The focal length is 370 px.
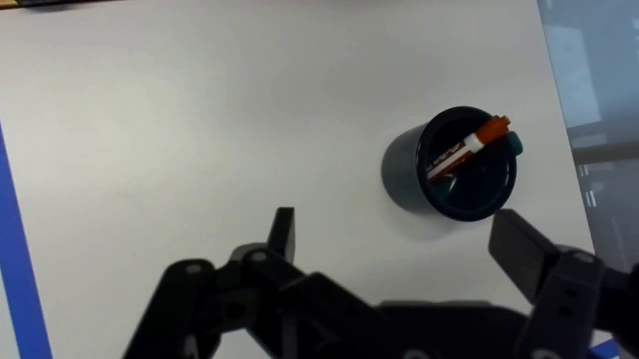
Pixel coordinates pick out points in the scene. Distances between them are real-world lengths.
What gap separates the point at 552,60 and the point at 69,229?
26.87 inches

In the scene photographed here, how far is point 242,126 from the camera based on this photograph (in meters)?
0.379

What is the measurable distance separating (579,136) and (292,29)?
19.38 inches

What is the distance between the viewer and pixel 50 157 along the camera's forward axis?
336 mm

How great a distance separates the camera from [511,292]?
443 millimetres

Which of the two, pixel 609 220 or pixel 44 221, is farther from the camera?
pixel 609 220

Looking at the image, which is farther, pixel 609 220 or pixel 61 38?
pixel 609 220

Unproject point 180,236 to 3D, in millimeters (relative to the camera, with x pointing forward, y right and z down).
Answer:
(359, -138, 54)

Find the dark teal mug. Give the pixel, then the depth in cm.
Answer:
[405,169], 35.1 cm

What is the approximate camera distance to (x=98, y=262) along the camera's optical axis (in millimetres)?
341

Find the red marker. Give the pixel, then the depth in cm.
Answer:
(469, 146), 33.7 cm

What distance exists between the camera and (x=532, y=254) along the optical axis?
129mm

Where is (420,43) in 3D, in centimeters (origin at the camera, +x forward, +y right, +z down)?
(43.2, 11.6, -16.3)

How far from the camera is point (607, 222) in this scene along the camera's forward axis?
23.46 inches

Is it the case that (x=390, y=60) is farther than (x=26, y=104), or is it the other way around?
(x=390, y=60)

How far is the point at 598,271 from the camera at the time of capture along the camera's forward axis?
10.8 centimetres

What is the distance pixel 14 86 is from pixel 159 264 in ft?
0.681

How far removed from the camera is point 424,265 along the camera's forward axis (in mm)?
419
